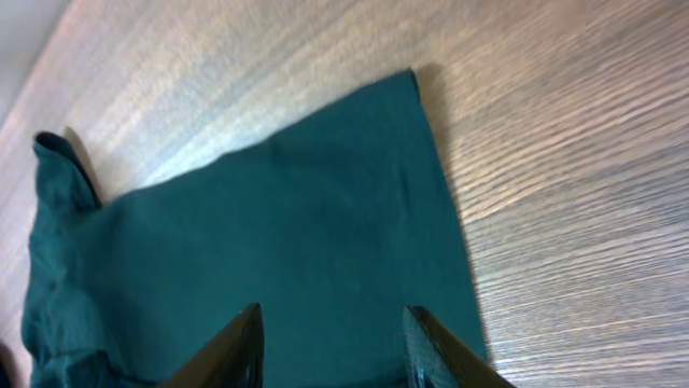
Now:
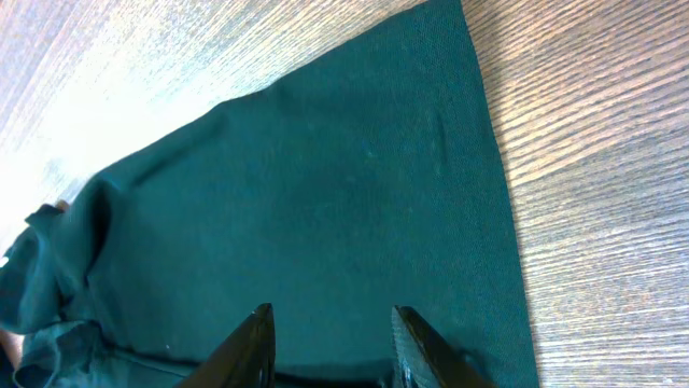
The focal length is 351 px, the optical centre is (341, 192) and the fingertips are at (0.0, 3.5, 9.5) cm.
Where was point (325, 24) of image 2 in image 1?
[310, 90]
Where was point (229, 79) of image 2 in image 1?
[232, 132]
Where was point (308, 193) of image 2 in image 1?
[296, 231]
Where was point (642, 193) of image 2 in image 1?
[563, 229]
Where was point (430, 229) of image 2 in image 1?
[399, 262]
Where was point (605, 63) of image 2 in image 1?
[527, 125]
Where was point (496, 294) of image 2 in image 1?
[456, 319]
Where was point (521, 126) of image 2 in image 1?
[468, 174]
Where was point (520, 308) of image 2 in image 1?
[476, 330]
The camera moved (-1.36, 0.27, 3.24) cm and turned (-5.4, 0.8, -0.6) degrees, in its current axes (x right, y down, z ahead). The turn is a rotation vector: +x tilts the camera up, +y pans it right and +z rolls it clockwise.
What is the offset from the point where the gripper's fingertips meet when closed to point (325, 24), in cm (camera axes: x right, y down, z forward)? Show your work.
Same point in image 1: (310, 90)
Lens distortion: small
Without the rotation = (310, 90) rotated by (5.4, -0.8, 0.6) degrees = (305, 52)
Parallax in y = 52 - 24 = 28 px
Pixels from centre = 52 - 192 = -140 px
Depth = (focal length × move down - pixels from centre × move ahead) / parallax = (351 × 0.27 - (-140) × 3.24) / 28 = (94.77 - (-453.6)) / 28 = 548.37 / 28 = 19.6 cm
Right of the camera = (x - centre x) × depth / focal length = (325 - 341) × 19.6 / 351 = -0.9 cm
Down from the camera = (y - centre y) × depth / focal length = (24 - 192) × 19.6 / 351 = -9.4 cm
From the fingertips = (right, down, depth) - fingertips = (-0.9, -9.4, 19.6) - (0.0, 3.5, 9.5) = (-0.9, -12.9, 10.1) cm
Between the fingers? no
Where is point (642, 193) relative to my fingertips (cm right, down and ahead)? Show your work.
Same point in image 1: (563, 229)
Lens distortion: small
Without the rotation = (563, 229) rotated by (5.4, -0.8, 0.6) degrees = (555, 198)
Parallax in x = 555 - 642 = -87 px
Pixels from centre = 555 - 341 = 214 px
Depth = (focal length × move right - pixels from centre × move ahead) / parallax = (351 × (-1.36) - 214 × 3.24) / (-87) = (-477.36 - 693.36) / (-87) = -1170.72 / (-87) = 13.5 cm
Right of the camera ≈ 11.8 cm
Down from the camera ≈ 0.0 cm
From the fingertips = (right, down, depth) - fingertips = (11.8, 0.0, 13.5) - (0.0, 3.5, 9.5) = (11.8, -3.5, 4.0) cm
Between the fingers? no
